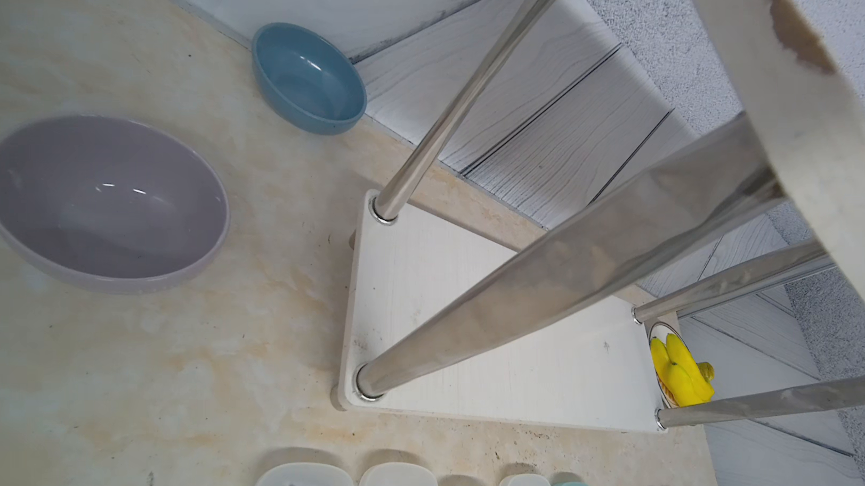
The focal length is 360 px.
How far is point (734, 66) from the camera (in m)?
0.087
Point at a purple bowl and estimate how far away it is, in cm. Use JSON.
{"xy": [102, 201], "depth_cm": 25.3}
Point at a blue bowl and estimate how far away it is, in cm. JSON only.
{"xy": [307, 84], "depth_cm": 41.5}
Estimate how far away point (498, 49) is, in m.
0.224
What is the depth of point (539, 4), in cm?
20.1
